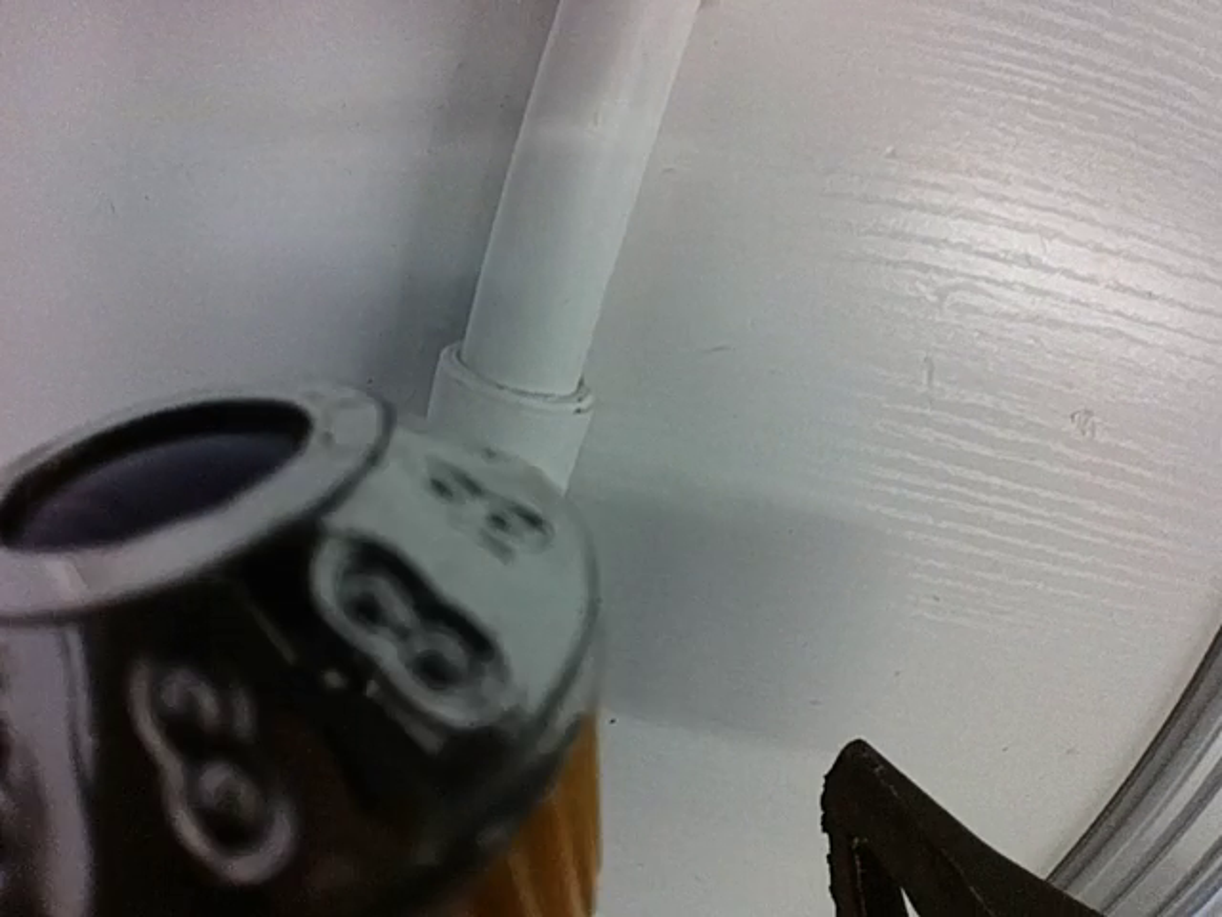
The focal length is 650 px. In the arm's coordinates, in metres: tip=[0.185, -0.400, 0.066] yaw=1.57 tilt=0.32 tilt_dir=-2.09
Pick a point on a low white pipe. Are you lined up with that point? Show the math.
Low white pipe: at (613, 52)
Going straight down, the gripper lands at: (674, 579)
Error right in the image ≈ -0.007 m
Error up in the image ≈ 0.113 m
Image right, in the arm's axes = (cos(yaw), sin(yaw)) = (cos(1.57), sin(1.57)) = (0.001, 1.000)
Image up, in the arm's axes = (-sin(yaw), cos(yaw)) = (-1.000, 0.001)
Move = error right * image right + error up * image up = -0.007 * (0.001, 1.000) + 0.113 * (-1.000, 0.001) = (-0.113, -0.007) m
Goal = tip + move = (0.185, -0.400) + (-0.113, -0.007) = (0.072, -0.407) m
Length of the move = sqrt((-0.113)^2 + (-0.007)^2) = 0.113 m
Lined up (within 0.02 m)? 0.113 >= 0.02, so no
